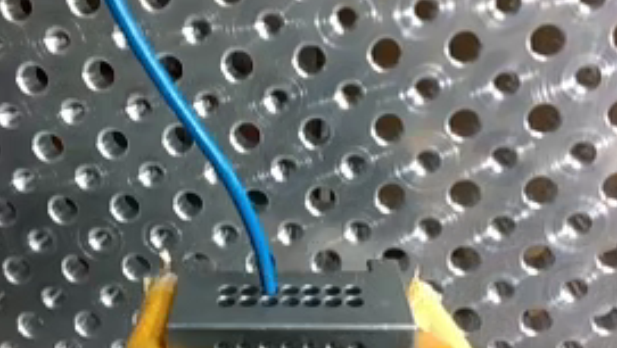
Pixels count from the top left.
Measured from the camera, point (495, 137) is 18.8 centimeters away.
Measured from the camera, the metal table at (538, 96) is 18.4 centimeters away.
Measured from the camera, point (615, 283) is 19.8 centimeters away.
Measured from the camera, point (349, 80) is 18.7 centimeters away.
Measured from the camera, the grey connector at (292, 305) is 12.3 centimeters away.
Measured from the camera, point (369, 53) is 18.5 centimeters away.
